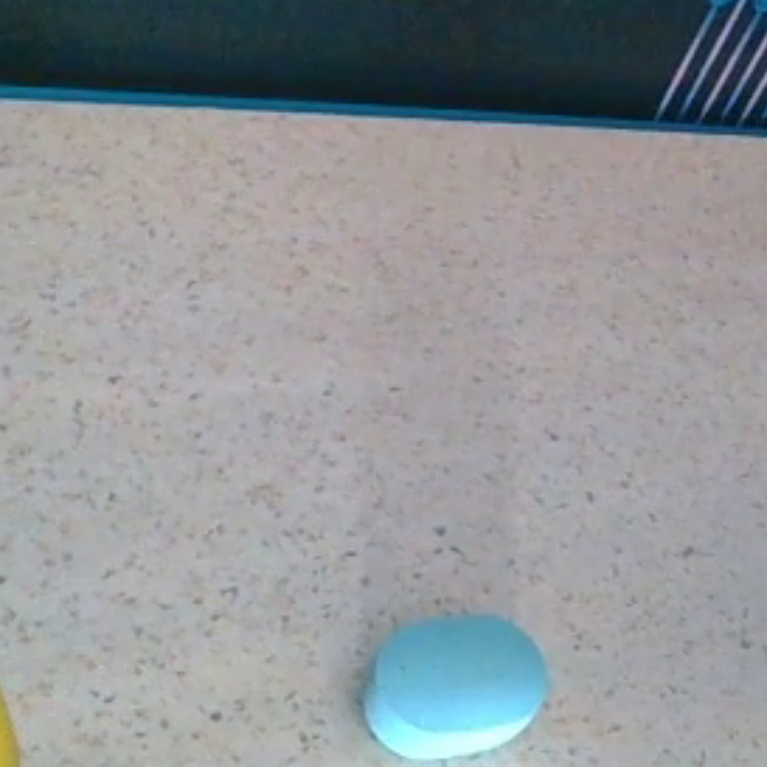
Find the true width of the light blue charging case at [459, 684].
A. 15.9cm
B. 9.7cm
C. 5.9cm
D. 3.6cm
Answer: C. 5.9cm
